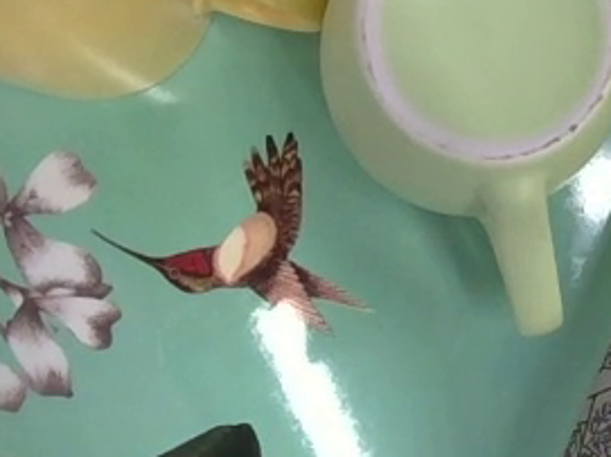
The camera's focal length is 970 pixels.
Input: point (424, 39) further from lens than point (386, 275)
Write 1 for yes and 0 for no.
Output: 0
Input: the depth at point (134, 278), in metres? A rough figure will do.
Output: 0.32 meters
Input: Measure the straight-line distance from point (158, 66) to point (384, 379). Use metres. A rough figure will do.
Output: 0.12 meters
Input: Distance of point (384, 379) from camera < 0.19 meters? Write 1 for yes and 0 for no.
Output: 0
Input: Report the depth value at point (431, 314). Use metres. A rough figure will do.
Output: 0.31 meters
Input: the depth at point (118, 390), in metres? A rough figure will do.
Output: 0.32 meters
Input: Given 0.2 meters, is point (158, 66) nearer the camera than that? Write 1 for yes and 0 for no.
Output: 0
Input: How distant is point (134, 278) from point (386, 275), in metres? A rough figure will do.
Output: 0.08 meters
